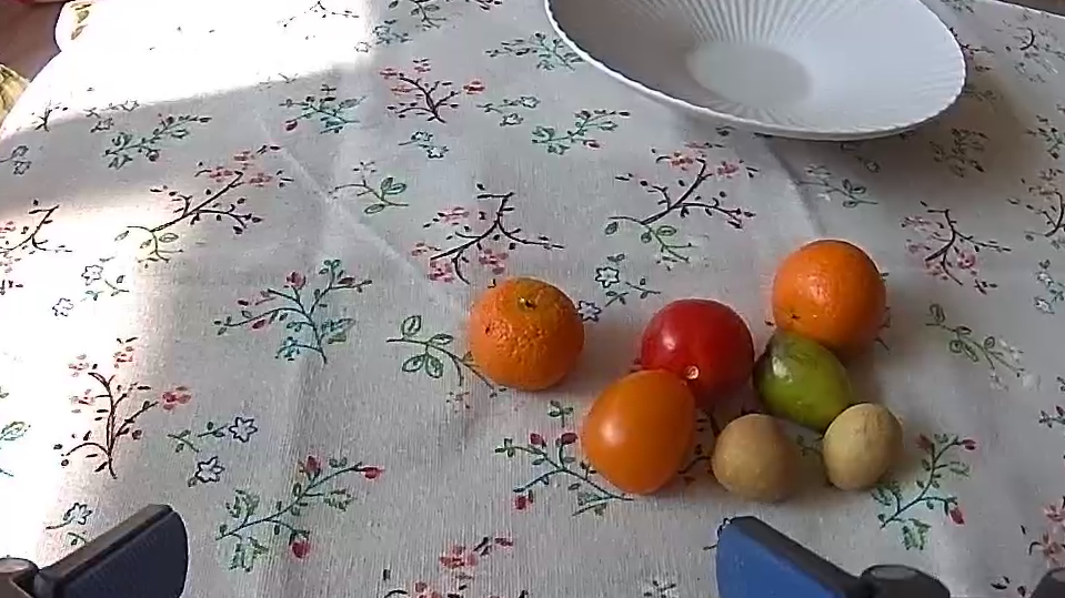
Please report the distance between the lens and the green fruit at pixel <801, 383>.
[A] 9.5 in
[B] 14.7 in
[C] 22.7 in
A

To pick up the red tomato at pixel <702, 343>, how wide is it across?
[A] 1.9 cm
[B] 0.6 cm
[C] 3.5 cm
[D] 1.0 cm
C

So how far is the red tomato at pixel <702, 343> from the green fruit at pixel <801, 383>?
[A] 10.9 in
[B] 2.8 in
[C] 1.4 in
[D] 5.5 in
C

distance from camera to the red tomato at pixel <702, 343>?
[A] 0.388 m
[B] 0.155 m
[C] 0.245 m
C

